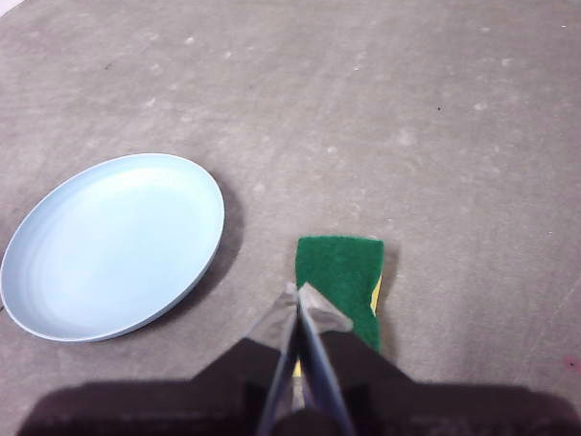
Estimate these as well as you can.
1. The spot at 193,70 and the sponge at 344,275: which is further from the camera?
the spot at 193,70
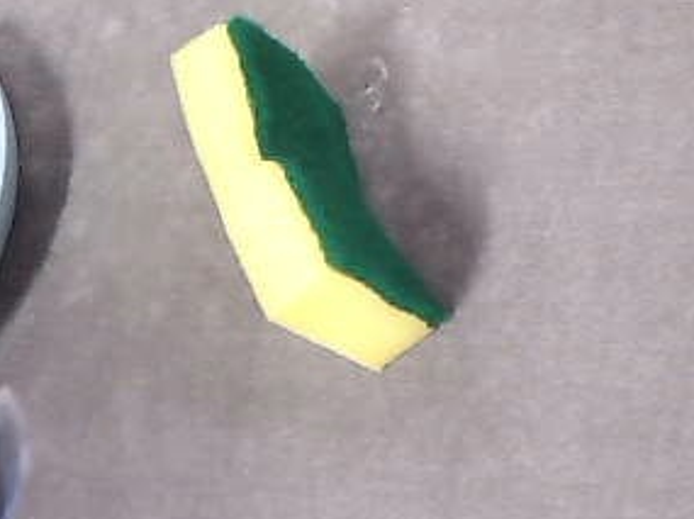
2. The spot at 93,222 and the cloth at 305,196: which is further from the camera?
the spot at 93,222
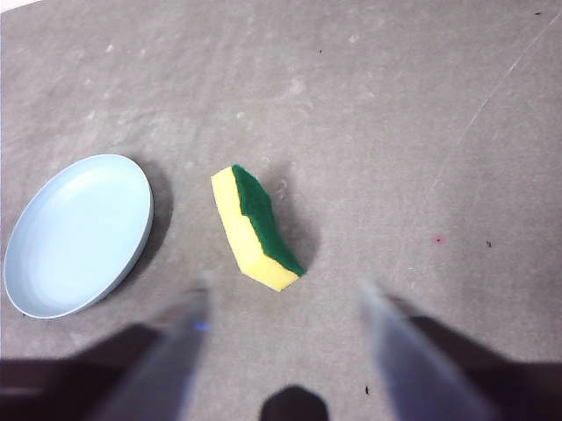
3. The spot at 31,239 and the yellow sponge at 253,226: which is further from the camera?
the spot at 31,239
